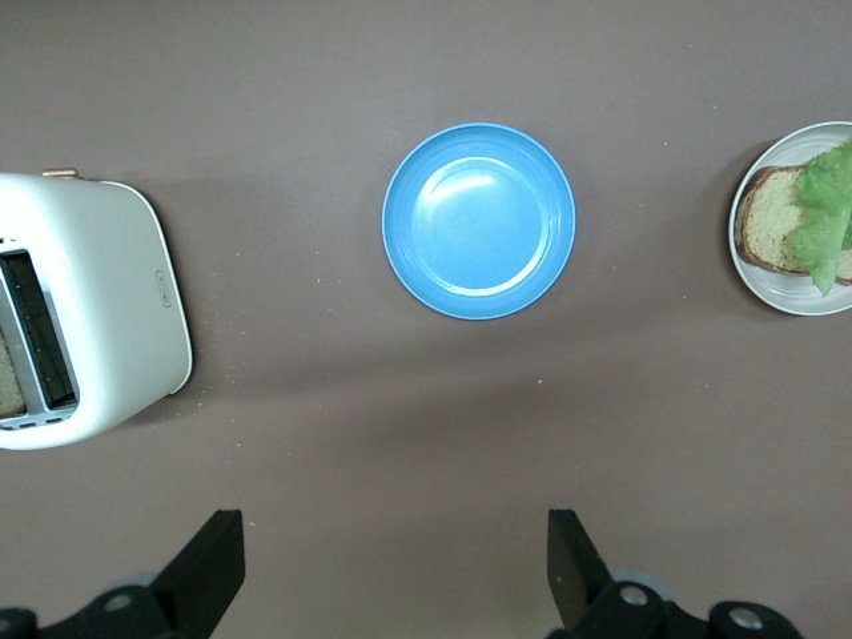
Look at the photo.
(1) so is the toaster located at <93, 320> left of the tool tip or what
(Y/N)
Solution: Y
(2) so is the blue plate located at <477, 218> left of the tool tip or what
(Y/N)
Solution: N
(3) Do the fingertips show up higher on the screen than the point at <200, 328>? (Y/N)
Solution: N.
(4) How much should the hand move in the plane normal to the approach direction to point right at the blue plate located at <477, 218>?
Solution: Right by 6 centimeters; up by 14 centimeters.
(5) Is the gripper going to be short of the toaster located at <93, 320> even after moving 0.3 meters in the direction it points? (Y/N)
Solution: N
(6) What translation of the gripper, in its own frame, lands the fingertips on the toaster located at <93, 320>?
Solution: Left by 26 centimeters; up by 4 centimeters; forward by 25 centimeters.
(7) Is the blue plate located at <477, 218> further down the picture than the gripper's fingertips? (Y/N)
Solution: N.
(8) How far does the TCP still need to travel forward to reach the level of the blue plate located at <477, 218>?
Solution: 39 centimeters.
